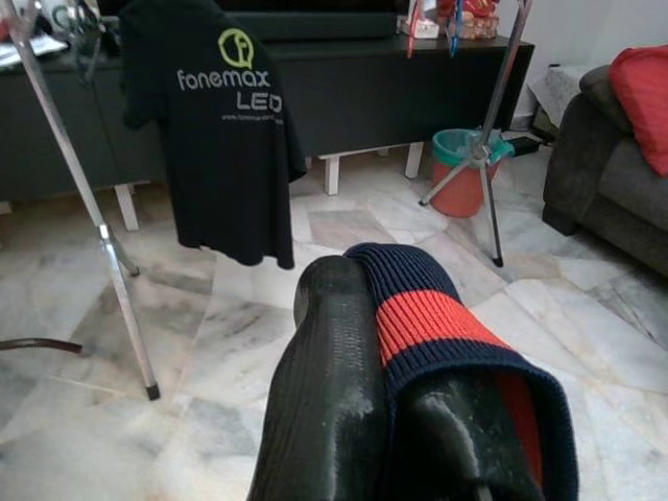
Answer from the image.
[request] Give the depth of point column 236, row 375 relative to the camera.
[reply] Looks like 0.965 meters.
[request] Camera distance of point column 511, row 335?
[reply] Somewhere near 1.116 meters.
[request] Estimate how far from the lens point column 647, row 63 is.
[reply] About 1.138 meters from the camera.
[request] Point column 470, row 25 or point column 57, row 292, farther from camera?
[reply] I think point column 470, row 25.
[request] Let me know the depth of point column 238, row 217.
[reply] Close to 0.904 meters.
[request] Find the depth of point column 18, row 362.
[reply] It's 0.952 meters away.
